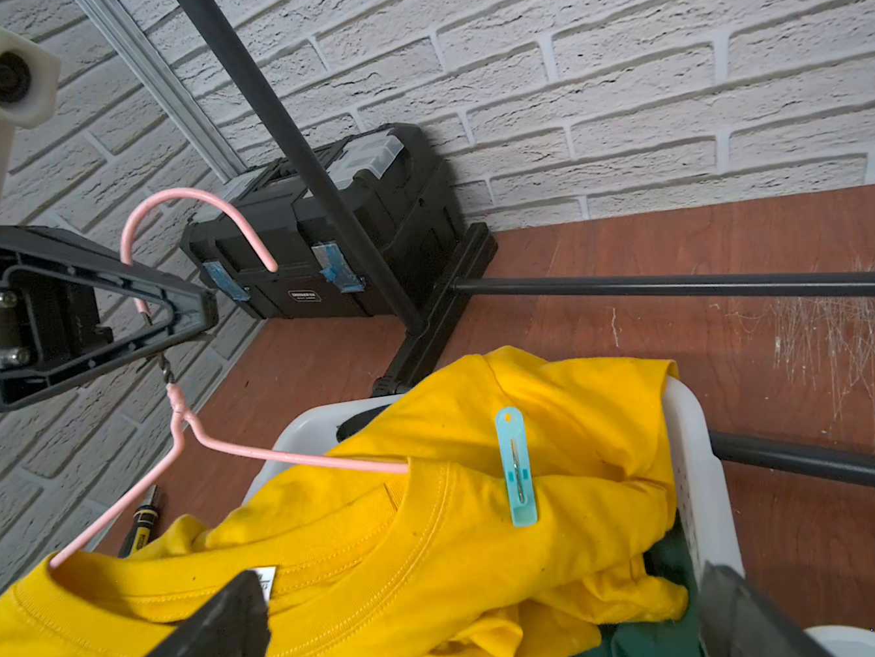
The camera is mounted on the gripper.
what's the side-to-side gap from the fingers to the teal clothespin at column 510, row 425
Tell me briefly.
About 1.1 cm to the right, I think.
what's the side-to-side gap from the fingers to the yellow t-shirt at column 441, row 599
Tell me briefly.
About 2.4 cm to the left, I think.
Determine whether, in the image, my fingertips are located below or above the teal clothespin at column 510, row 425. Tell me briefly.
The fingertips appear below the teal clothespin at column 510, row 425 in the image.
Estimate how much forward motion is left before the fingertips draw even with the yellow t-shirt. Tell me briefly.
The yellow t-shirt: 7.7 cm.
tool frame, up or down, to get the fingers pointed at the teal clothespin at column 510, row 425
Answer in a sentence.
The gripper should go down.
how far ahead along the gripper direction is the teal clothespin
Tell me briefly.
13.4 cm in the pointing direction.
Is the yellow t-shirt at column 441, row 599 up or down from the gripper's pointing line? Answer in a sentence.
You'd move down.
